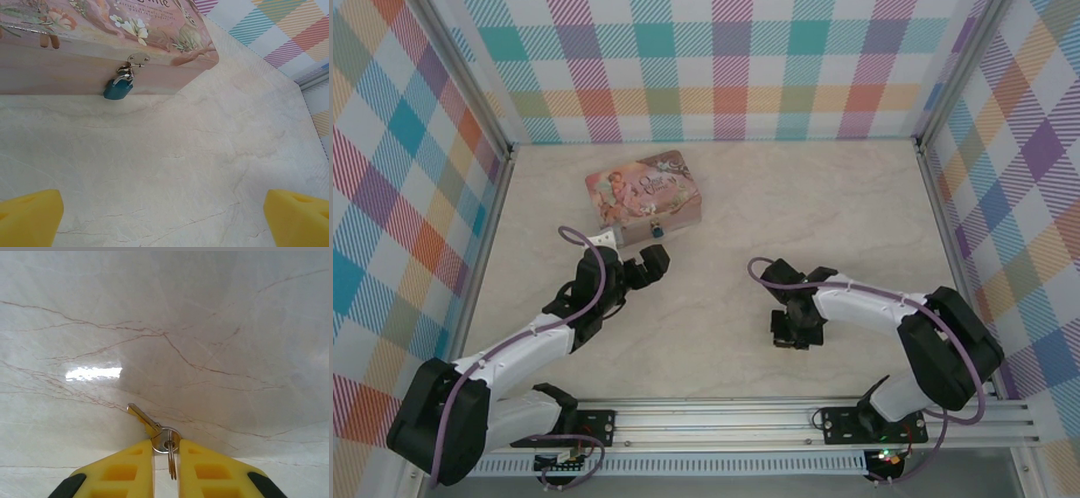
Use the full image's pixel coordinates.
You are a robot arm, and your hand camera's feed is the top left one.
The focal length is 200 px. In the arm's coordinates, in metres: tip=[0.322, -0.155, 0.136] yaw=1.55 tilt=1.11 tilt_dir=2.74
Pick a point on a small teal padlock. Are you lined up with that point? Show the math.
Small teal padlock: at (117, 90)
Spot straight below the gripper: (82, 220)
Error right in the image: about 0.003 m
Error up in the image: about 0.118 m
Image right, in the arm's axes = (cos(yaw), sin(yaw)) = (cos(1.55), sin(1.55)) = (0.021, 1.000)
Image up, in the arm's axes = (-sin(yaw), cos(yaw)) = (-1.000, 0.021)
Move = error right * image right + error up * image up = 0.003 * (0.021, 1.000) + 0.118 * (-1.000, 0.021) = (-0.118, 0.005) m
New position = tip + move = (0.322, -0.155) + (-0.118, 0.005) = (0.204, -0.150) m
Length of the move = sqrt((-0.118)^2 + 0.005^2) = 0.118 m
Lined up (within 0.02 m)? 0.118 >= 0.02, so no
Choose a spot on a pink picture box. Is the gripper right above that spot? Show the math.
Pink picture box: at (92, 30)
Spot straight below the gripper: (82, 220)
Error right in the image: about -0.043 m, ignoring height (the point only appears right of the landing spot because of the viewpoint)
Error up in the image: about 0.118 m
Image right, in the arm's axes = (cos(yaw), sin(yaw)) = (cos(1.55), sin(1.55)) = (0.021, 1.000)
Image up, in the arm's axes = (-sin(yaw), cos(yaw)) = (-1.000, 0.021)
Move = error right * image right + error up * image up = -0.043 * (0.021, 1.000) + 0.118 * (-1.000, 0.021) = (-0.119, -0.041) m
New position = tip + move = (0.322, -0.155) + (-0.119, -0.041) = (0.203, -0.196) m
Length of the move = sqrt((-0.119)^2 + (-0.041)^2) = 0.126 m
Lined up (within 0.02 m)? 0.126 >= 0.02, so no
